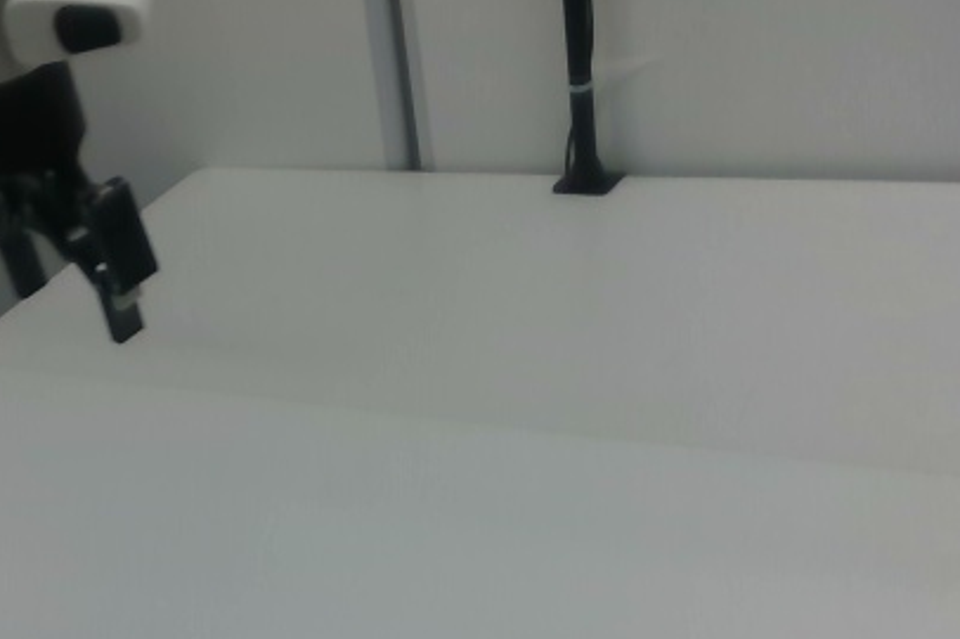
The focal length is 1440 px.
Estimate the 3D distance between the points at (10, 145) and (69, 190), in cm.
4.2
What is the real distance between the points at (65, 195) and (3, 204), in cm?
5.1
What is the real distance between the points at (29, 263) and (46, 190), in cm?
10.7
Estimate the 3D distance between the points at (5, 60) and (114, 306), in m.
0.156
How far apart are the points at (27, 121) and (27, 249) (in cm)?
14.0
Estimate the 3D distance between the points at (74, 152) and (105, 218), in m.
0.043
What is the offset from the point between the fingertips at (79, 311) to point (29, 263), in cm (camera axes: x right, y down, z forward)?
-3.3, -3.1, 1.5
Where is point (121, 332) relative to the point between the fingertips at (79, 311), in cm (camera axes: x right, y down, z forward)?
3.0, 1.7, -3.7
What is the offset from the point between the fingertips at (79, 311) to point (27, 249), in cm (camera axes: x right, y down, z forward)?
-3.3, -3.9, 1.0
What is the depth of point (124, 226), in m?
0.776
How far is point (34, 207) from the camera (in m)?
0.791
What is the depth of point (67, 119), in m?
0.766
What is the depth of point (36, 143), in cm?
75.7
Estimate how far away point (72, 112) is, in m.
0.770
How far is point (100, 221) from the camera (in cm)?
76.4
